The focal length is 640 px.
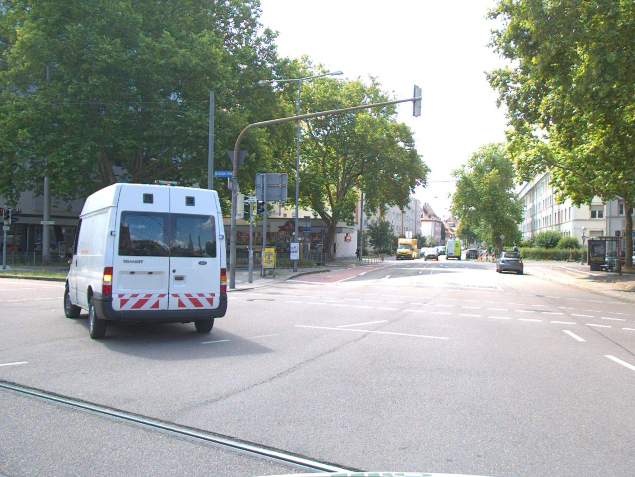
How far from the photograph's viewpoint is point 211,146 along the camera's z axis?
111 ft

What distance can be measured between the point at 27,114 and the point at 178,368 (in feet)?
104

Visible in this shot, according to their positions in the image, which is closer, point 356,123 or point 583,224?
point 356,123

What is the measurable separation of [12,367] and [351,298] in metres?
11.1

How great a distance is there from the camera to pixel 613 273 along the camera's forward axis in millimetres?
39559

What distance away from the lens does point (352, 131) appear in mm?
59211

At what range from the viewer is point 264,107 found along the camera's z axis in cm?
4154

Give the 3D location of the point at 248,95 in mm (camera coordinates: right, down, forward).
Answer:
(-4517, -8873, 42163)

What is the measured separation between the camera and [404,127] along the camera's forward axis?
57681 millimetres

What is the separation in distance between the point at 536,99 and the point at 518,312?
760 inches

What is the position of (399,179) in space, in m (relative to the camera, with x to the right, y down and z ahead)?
(7.32, -5.00, 56.92)

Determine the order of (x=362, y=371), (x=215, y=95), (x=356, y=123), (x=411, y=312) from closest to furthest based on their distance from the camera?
(x=362, y=371)
(x=411, y=312)
(x=215, y=95)
(x=356, y=123)

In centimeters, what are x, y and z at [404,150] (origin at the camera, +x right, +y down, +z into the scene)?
(793, -767, 5820)

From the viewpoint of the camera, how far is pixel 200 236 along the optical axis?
10662 mm

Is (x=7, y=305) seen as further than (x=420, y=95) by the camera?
No

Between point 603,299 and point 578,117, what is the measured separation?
39.9ft

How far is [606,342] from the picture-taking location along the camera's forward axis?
10080mm

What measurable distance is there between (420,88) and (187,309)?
1186 cm

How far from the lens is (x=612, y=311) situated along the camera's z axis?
15703 millimetres

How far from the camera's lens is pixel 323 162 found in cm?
6402

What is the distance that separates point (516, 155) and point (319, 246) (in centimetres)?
3297

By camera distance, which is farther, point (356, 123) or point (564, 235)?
point (564, 235)

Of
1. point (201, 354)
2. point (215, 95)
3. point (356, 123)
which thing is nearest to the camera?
point (201, 354)
